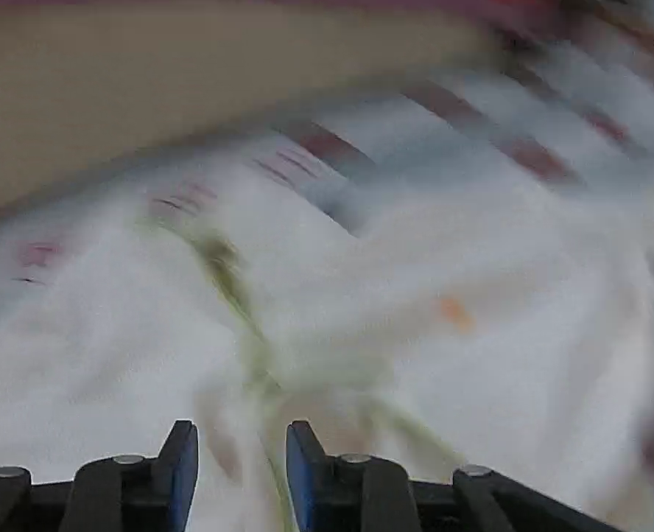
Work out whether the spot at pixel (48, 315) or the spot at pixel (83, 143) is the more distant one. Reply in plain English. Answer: Looking at the spot at pixel (48, 315) and the spot at pixel (83, 143), the one further back is the spot at pixel (83, 143).
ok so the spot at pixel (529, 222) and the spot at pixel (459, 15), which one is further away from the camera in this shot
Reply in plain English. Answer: Depth comparison of the spot at pixel (529, 222) and the spot at pixel (459, 15): the farther is the spot at pixel (459, 15).
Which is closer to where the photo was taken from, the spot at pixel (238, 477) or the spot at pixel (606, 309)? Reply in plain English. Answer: Between the spot at pixel (238, 477) and the spot at pixel (606, 309), the one that comes first in depth is the spot at pixel (238, 477).
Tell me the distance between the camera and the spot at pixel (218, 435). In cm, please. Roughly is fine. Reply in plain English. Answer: The photo places the spot at pixel (218, 435) at a depth of 26 cm.
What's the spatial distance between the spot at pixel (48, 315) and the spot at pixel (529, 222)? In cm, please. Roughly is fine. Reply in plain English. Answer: From the spot at pixel (48, 315) to the spot at pixel (529, 222) it is 36 cm.
